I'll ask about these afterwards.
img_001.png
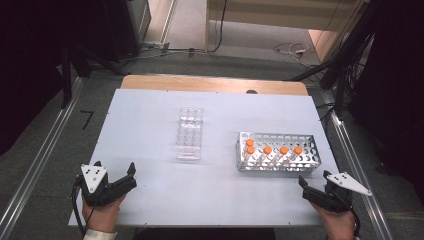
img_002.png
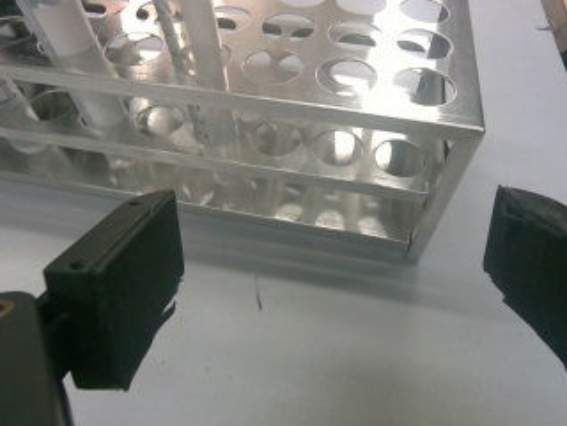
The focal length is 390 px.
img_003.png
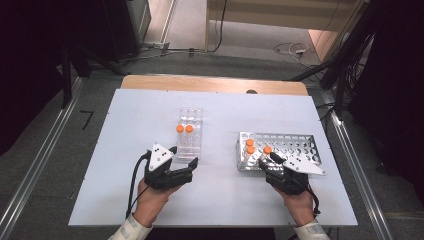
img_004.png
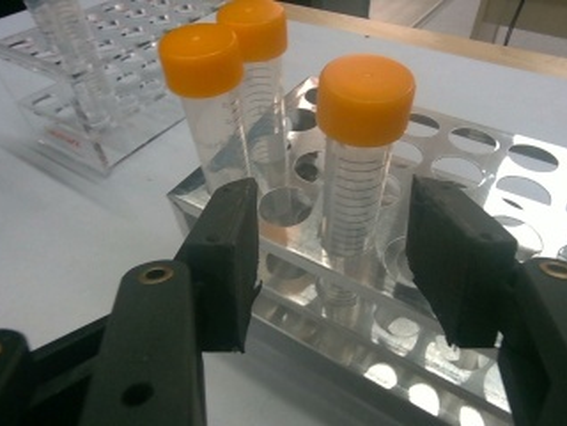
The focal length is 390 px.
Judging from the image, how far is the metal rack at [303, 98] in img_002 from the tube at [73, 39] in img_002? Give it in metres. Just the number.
0.076

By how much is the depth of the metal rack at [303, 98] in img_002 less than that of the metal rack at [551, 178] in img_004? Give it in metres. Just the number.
0.023

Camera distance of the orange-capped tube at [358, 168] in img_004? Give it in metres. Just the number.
0.089

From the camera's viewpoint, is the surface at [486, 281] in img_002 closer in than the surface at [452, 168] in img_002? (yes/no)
No.

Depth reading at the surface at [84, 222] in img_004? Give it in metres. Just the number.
0.234

